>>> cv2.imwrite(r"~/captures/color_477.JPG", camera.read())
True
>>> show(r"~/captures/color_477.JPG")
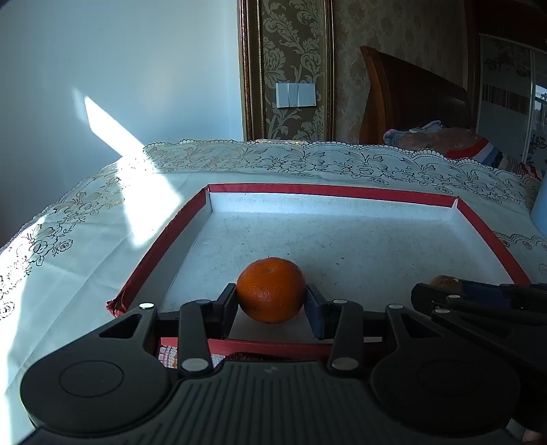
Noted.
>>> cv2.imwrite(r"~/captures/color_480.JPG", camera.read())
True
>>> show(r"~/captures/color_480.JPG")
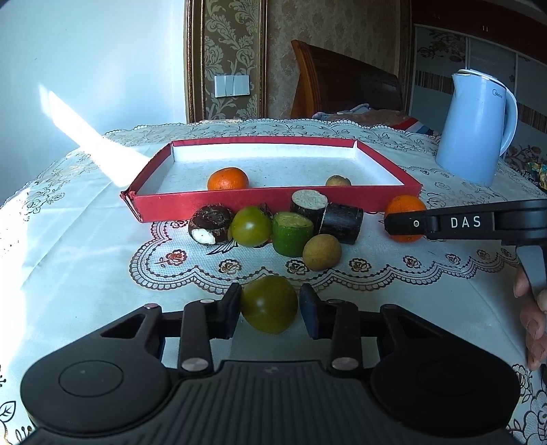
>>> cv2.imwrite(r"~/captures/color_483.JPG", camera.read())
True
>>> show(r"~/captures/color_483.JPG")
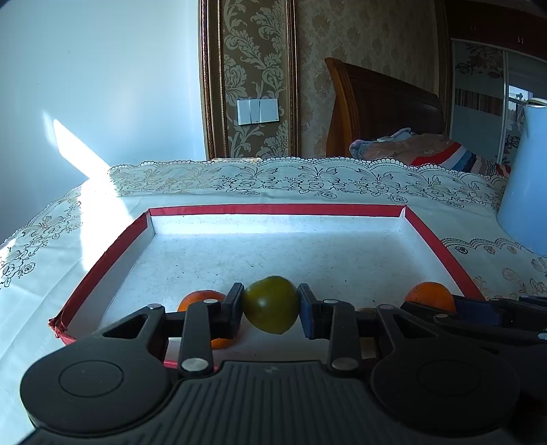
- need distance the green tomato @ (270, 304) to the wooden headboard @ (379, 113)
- 1397mm
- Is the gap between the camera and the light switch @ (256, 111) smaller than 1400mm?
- Yes
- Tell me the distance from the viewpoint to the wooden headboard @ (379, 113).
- 1204mm
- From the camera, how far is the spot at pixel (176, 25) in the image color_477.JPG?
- 556mm
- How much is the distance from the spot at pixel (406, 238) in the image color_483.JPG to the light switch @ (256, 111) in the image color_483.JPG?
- 745mm
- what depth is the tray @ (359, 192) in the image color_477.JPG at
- 274mm
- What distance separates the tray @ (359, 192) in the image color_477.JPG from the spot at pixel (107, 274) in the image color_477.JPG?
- 280mm
